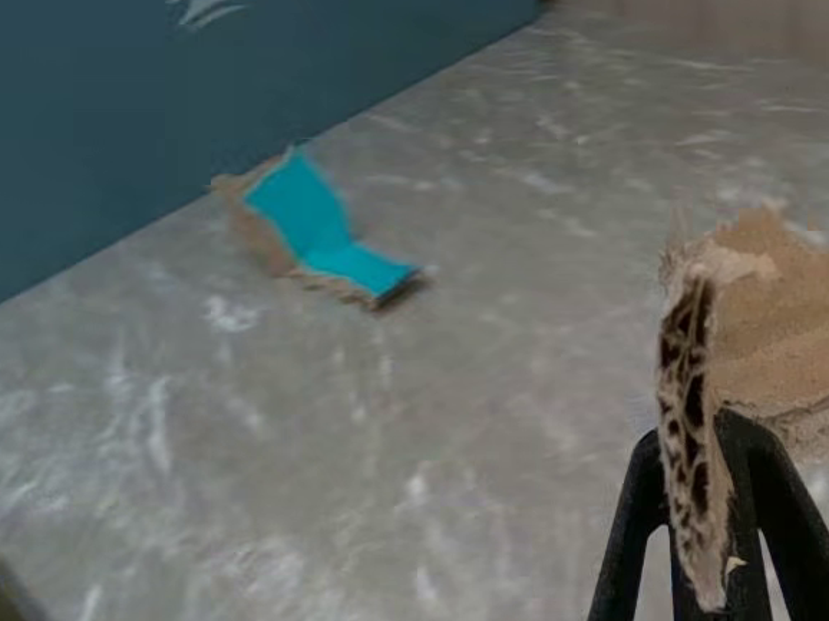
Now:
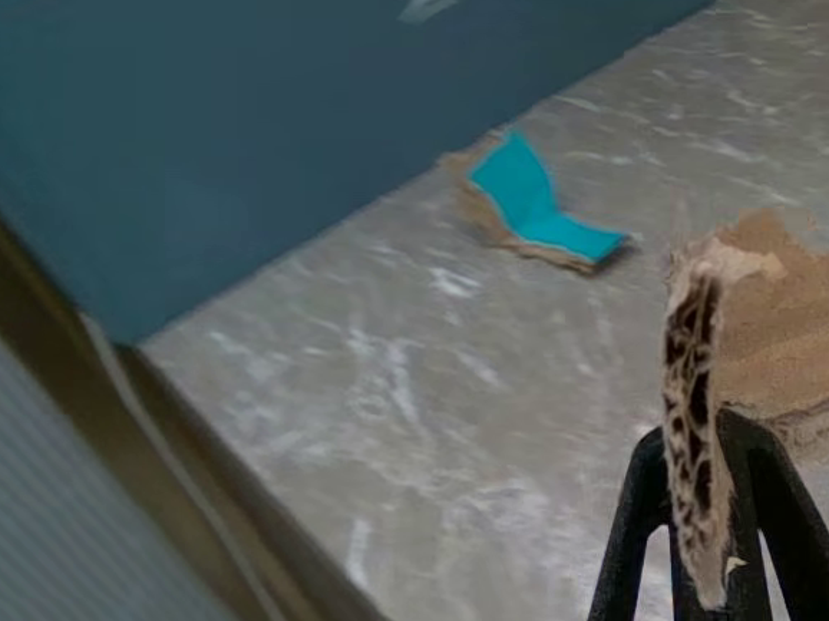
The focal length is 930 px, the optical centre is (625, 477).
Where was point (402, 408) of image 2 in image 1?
[155, 455]
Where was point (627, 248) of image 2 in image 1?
[417, 282]
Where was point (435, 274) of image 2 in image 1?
[211, 305]
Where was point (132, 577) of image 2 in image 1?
out of view
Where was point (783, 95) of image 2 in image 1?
[595, 123]
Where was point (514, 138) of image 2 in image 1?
[297, 160]
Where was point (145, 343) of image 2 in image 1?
out of view
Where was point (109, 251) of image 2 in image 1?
out of view
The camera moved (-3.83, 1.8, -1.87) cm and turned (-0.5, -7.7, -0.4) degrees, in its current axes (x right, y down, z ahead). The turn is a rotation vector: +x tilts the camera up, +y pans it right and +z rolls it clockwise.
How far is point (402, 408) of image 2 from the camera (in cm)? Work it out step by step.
In image 1: (155, 455)
Lens distortion: small
With the camera's turn undone = (155, 455) rotated by (0.5, 7.7, 0.4) degrees = (303, 446)
Shift in x = 303 − 402 = -99 px
Pixels from centre = 303 − 625 = -322 px
Depth = (focal length × move right − pixels from centre × move ahead) ÷ shift = (930 × (-3.83) − (-322) × (-1.87)) ÷ (-99) = (-3561.9 − 602.14) ÷ (-99) = -4164.04 ÷ (-99) = 42.1 cm
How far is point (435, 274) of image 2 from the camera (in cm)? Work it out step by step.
In image 1: (211, 305)
Lens distortion: small
With the camera's turn undone = (211, 305) rotated by (0.5, 7.7, 0.4) degrees = (354, 303)
Shift in x = 354 − 435 = -81 px
Pixels from centre = 354 − 625 = -271 px
Depth = (focal length × move right − pixels from centre × move ahead) ÷ shift = (930 × (-3.83) − (-271) × (-1.87)) ÷ (-81) = (-3561.9 − 506.77) ÷ (-81) = -4068.67 ÷ (-81) = 50.2 cm
